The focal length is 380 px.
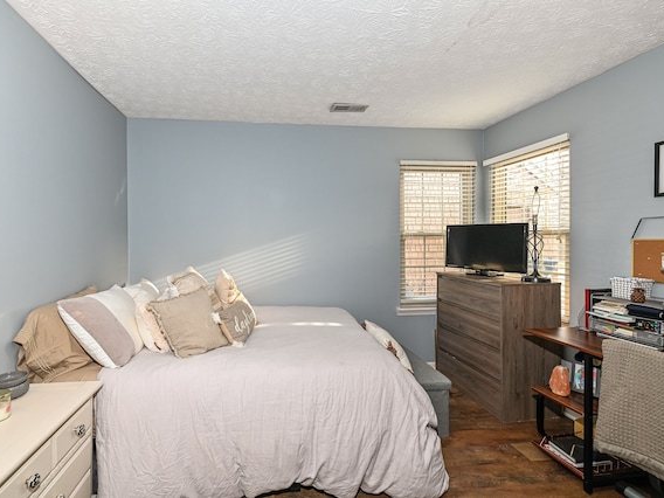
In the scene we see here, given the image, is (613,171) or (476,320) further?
(476,320)

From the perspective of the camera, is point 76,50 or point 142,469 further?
point 76,50

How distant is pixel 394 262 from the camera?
163 inches

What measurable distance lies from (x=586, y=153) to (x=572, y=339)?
1464mm

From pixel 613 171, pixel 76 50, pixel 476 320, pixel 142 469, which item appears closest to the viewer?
pixel 142 469

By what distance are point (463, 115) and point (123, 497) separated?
3.90m

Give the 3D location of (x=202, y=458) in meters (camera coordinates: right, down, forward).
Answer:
(-0.67, 1.09, 1.97)

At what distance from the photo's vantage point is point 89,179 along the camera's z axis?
2.83 m

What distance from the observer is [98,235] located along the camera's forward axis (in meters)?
2.99

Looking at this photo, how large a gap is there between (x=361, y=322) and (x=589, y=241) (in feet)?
7.01

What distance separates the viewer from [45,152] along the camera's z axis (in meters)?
2.21

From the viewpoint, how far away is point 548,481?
232 cm

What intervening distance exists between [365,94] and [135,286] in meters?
2.33

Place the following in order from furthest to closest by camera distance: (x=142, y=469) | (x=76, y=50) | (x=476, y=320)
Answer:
(x=476, y=320)
(x=76, y=50)
(x=142, y=469)

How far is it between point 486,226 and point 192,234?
111 inches

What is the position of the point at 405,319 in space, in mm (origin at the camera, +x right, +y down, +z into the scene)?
(784, 762, 4156)

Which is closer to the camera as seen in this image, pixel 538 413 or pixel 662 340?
pixel 662 340

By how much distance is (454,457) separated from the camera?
253 centimetres

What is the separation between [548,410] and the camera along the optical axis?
316cm

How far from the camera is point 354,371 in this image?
7.00 ft

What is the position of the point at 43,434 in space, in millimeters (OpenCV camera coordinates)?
(-1043, 670, 1351)

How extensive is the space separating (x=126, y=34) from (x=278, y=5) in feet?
3.07

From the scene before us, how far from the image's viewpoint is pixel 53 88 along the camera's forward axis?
231 cm
